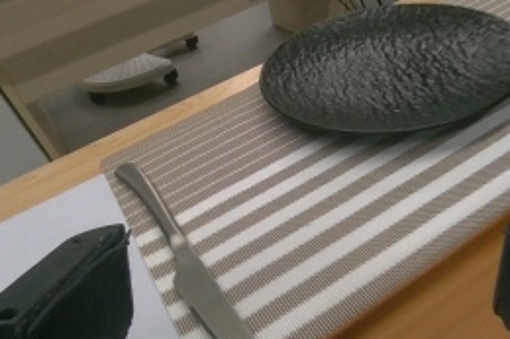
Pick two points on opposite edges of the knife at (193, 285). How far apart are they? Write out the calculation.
Real size: about 2.1 cm
Edges: (179, 295), (210, 274)
Size in pixels = sqrt((210 - 179)^2 + (295 - 274)^2) = 37 px
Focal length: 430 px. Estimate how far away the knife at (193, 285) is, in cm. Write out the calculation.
Depth = focal length * real size / size in pixels = 430 * 2.1 / 37 = 24.4 cm
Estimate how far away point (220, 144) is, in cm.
34.2
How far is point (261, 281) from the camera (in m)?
0.237
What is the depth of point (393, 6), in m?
0.403
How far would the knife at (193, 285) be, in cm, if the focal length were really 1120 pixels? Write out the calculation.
Depth = focal length * real size / size in pixels = 1120 * 2.1 / 37 = 63.6 cm
